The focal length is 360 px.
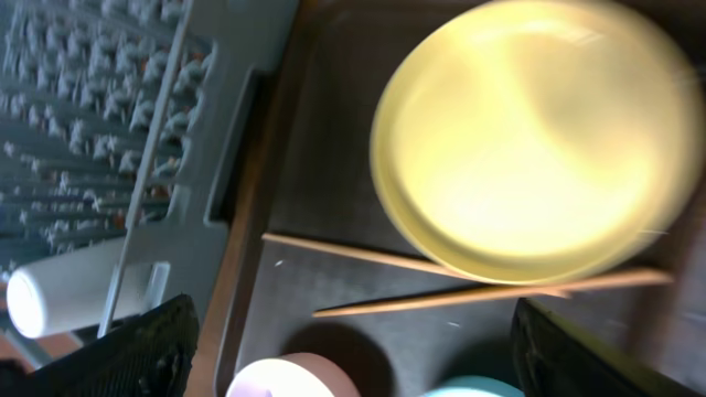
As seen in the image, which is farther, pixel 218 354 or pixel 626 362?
pixel 218 354

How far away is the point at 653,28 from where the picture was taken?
21.6cm

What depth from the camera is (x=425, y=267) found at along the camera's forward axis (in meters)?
0.27

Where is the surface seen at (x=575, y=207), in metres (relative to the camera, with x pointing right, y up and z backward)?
(0.145, -0.007, -0.228)

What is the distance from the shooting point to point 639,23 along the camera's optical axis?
8.63 inches

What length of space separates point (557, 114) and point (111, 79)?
464mm

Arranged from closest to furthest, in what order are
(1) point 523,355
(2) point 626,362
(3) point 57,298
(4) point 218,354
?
(2) point 626,362, (1) point 523,355, (3) point 57,298, (4) point 218,354

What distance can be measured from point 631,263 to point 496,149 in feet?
0.35

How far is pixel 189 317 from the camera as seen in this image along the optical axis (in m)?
0.09

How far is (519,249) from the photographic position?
0.791 feet

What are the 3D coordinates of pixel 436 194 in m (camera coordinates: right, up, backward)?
(0.064, 0.002, -0.267)

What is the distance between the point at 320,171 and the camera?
0.31m

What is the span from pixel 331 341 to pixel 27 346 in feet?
0.94

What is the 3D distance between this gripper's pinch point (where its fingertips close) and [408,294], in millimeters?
190

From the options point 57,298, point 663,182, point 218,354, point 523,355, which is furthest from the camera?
point 218,354

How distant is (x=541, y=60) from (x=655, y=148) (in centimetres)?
8.7

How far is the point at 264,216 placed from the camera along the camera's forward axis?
0.33m

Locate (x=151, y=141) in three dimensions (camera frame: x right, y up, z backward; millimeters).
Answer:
(-145, 40, -260)

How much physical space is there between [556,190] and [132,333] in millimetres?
244

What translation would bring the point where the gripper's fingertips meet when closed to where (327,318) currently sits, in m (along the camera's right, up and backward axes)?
(-0.019, -0.068, -0.209)

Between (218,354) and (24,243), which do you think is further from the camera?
(24,243)

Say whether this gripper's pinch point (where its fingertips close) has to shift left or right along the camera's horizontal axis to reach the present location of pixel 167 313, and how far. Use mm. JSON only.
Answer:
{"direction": "left", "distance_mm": 43}

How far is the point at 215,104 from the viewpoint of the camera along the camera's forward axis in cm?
29.3

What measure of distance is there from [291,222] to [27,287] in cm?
20.5

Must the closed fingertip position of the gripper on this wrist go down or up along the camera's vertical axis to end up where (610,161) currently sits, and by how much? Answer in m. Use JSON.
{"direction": "up", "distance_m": 0.057}

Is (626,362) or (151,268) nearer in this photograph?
(626,362)

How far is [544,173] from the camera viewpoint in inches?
9.35
